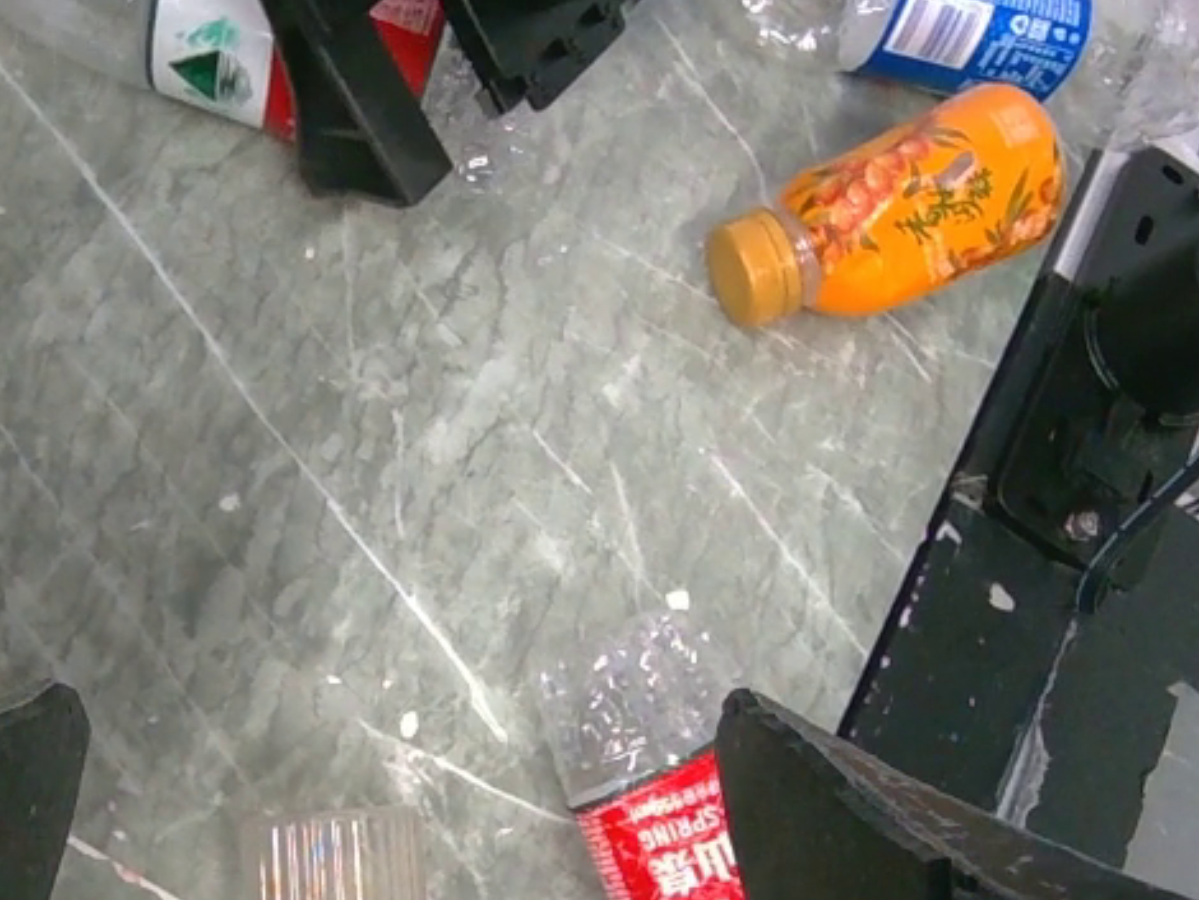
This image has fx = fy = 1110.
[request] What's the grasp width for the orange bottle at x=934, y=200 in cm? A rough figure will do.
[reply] 6 cm.
